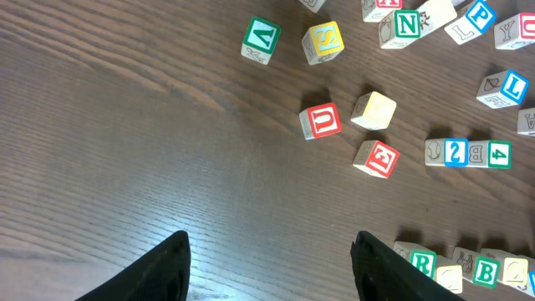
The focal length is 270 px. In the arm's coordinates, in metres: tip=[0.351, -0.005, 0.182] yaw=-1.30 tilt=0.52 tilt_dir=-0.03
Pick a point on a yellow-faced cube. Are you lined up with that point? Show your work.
Yellow-faced cube: pixel (322, 38)
Going straight down, the gripper lands at: (237, 190)
Error right in the picture ≈ 0.080 m
Error up in the picture ≈ 0.153 m
Picture right, in the arm's axes = (cos(yaw), sin(yaw)) = (cos(-1.30), sin(-1.30)) = (0.267, -0.964)
Picture up, in the arm's axes = (-sin(yaw), cos(yaw)) = (0.964, 0.267)
Move = error right * picture right + error up * picture up = 0.080 * (0.267, -0.964) + 0.153 * (0.964, 0.267) = (0.169, -0.036) m
Goal = tip + move = (0.351, -0.005) + (0.169, -0.036) = (0.520, -0.041) m
Length of the move = sqrt(0.169^2 + (-0.036)^2) = 0.173 m
Lined up (within 0.02 m)? 0.173 >= 0.02, so no
